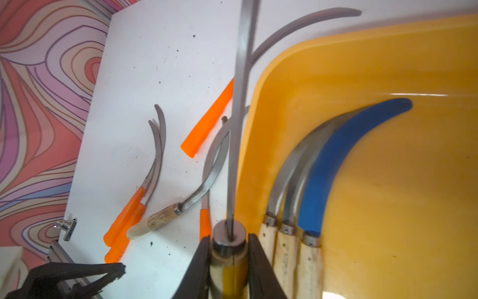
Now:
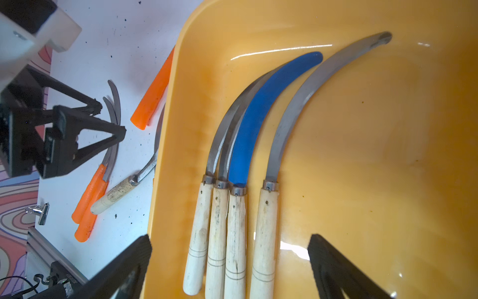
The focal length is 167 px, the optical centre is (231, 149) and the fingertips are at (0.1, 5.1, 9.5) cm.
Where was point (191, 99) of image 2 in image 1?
[263, 137]
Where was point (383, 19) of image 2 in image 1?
out of view
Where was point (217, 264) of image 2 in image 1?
out of view
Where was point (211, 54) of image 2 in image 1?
[281, 94]
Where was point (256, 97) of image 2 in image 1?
[332, 138]
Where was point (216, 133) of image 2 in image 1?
[280, 172]
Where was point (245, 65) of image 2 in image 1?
[313, 106]
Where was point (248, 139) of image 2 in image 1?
[323, 184]
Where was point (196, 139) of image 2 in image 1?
[260, 176]
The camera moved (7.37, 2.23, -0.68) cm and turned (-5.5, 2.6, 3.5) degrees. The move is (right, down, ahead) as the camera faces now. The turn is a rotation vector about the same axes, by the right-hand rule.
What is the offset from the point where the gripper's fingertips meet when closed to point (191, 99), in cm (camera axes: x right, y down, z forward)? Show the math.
Match in image 1: (263, 137)
Lens distortion: small
With the camera's turn undone = (263, 137) rotated by (5.5, -2.6, -3.5) degrees = (254, 119)
Parallax in x = 254 - 191 = 63 px
Pixels from centre = 254 - 231 = 23 px
Depth = (focal length · move right - pixels from centre · move ahead) / parallax = (167 · 7.37 - 23 · (-0.68)) / 63 = (1230.79 - (-15.64)) / 63 = 1246.43 / 63 = 19.8 cm
Right of the camera ≈ -4.7 cm
Down from the camera ≈ -5.5 cm
From the fingertips = (right, down, depth) - fingertips = (-4.7, -5.5, 19.8) - (0.1, 5.1, 9.5) = (-4.8, -10.6, 10.3) cm
Between the fingers? no
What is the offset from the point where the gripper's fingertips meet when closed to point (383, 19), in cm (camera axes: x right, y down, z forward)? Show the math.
Match in image 1: out of view, so can't triangulate
Depth ≈ 14.3 cm
Right of the camera ≈ 13.1 cm
Down from the camera ≈ -10.4 cm
From the fingertips = (right, down, depth) - fingertips = (13.1, -10.4, 14.3) - (0.1, 5.1, 9.5) = (13.0, -15.5, 4.8) cm
Between the fingers? no
